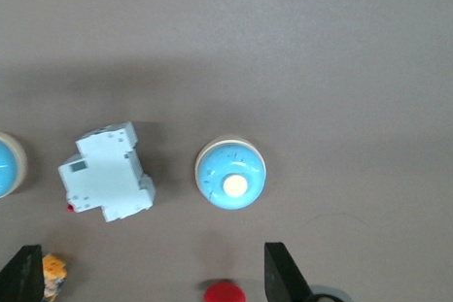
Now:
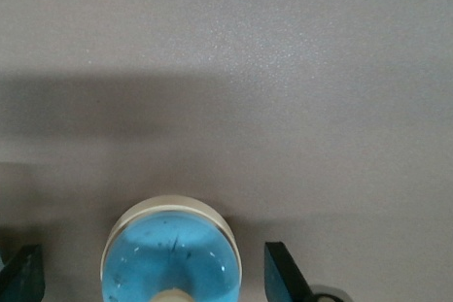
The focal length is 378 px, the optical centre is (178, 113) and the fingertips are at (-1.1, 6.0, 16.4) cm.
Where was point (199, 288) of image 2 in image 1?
[247, 176]
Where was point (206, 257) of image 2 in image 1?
[249, 164]
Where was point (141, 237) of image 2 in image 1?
[218, 154]
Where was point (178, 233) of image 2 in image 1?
[236, 152]
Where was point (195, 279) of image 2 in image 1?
[245, 172]
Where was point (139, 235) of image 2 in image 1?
[217, 153]
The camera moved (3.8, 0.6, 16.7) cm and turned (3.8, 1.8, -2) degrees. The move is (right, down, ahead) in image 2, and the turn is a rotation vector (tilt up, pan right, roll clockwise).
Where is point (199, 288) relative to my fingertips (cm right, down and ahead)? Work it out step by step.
Same point in image 1: (247, 176)
Lens distortion: small
Corrected for the turn = (247, 176) rotated by (-3.8, -1.8, 2) degrees = (233, 204)
Shift in y = 204 - 288 = -84 px
Pixels from centre = 204 - 113 = 91 px
Depth = (focal length * move down - pixels from centre * move ahead) / shift = (378 * 0.6 - 91 * 16.7) / (-84) = (226.8 - 1519.7) / (-84) = -1292.9 / (-84) = 15.4 cm
Right of the camera = (x - centre x) * depth / focal length = (199 - 178) * 15.4 / 378 = 0.9 cm
Down from the camera = (y - centre y) * depth / focal length = (288 - 113) * 15.4 / 378 = 7.1 cm
From the fingertips = (right, down, depth) - fingertips = (0.9, 7.1, 15.4) - (-1.1, 6.0, 16.4) = (2.0, 1.1, -1.0) cm
Would closing now pinch that exact spot? maybe
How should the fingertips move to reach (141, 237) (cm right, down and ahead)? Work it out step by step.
Same point in image 1: (218, 154)
Lens distortion: small
Corrected for the turn = (218, 154) rotated by (-3.8, -1.8, 2) degrees = (204, 181)
Shift in x = 204 - 141 = 63 px
Pixels from centre = 204 - 178 = 26 px
Depth = (focal length * move right - pixels from centre * move ahead) / shift = (378 * 3.8 - 26 * 16.7) / 63 = (1436.4 - 434.2) / 63 = 1002.2 / 63 = 15.9 cm
Right of the camera = (x - centre x) * depth / focal length = (141 - 178) * 15.9 / 378 = -1.6 cm
Down from the camera = (y - centre y) * depth / focal length = (237 - 113) * 15.9 / 378 = 5.2 cm
From the fingertips = (right, down, depth) - fingertips = (-1.6, 5.2, 15.9) - (-1.1, 6.0, 16.4) = (-0.5, -0.8, -0.5) cm
Would closing now pinch that exact spot? yes
